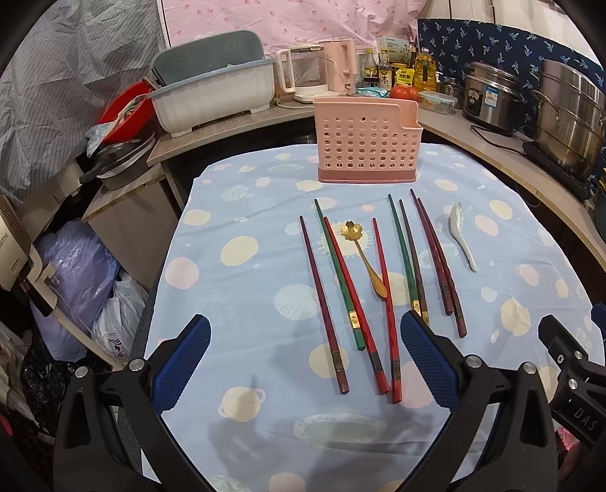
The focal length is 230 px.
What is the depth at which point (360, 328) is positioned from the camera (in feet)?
0.68

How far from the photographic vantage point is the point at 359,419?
148mm

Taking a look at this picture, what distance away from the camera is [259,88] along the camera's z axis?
0.59 meters

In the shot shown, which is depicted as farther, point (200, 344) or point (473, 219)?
point (473, 219)

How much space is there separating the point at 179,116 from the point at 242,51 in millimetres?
374

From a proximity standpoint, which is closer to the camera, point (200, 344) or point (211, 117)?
point (200, 344)

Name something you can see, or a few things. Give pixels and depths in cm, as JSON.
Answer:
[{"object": "cloth", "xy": [242, 211], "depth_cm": 36.3}]

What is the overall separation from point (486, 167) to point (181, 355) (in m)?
0.69

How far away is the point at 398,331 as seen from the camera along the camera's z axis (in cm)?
20.2

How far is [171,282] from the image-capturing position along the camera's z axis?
25.5cm

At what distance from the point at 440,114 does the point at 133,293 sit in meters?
1.41

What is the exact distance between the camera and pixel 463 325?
18.7 cm

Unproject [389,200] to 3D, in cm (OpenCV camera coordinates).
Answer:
(13.8, -7.3, 35.4)

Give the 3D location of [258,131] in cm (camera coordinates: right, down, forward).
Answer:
(-13.6, -34.4, 63.5)

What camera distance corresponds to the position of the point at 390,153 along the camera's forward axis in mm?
358

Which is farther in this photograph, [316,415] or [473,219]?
[473,219]

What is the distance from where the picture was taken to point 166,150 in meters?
0.53

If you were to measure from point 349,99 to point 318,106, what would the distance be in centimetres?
8.0
